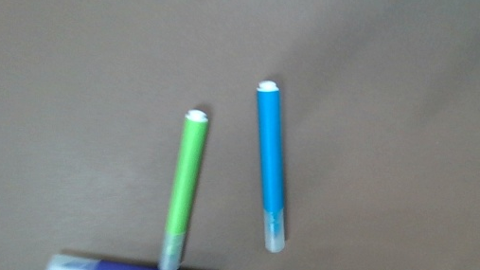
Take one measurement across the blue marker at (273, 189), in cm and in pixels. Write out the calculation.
Real size ≈ 13.7 cm
Edges: (268, 80), (276, 252)
Apparent size = √((276 - 268)² + (252 - 80)²) = 172 px
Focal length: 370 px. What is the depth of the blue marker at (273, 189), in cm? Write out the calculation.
Depth = focal length × real size / apparent size = 370 × 13.7 / 172 = 29.5 cm
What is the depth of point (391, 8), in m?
0.26
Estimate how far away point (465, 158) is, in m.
0.29
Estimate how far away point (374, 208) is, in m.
0.30
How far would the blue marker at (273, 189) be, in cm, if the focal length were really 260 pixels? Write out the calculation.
Depth = focal length × real size / apparent size = 260 × 13.7 / 172 = 20.7 cm
